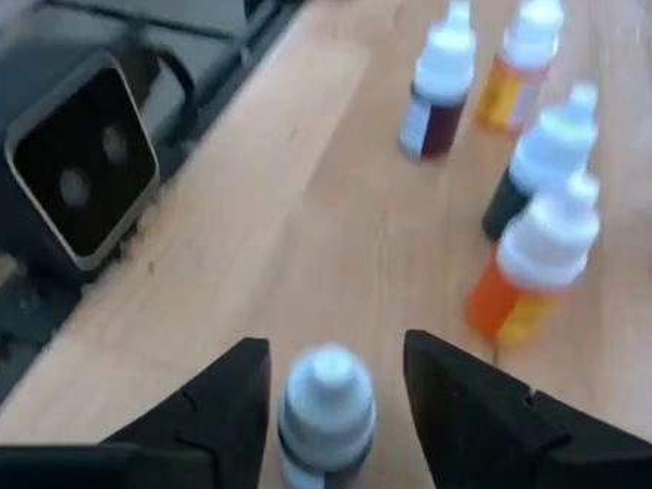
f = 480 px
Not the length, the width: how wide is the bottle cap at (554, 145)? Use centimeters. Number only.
1.5
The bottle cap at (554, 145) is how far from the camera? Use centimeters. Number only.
11.6
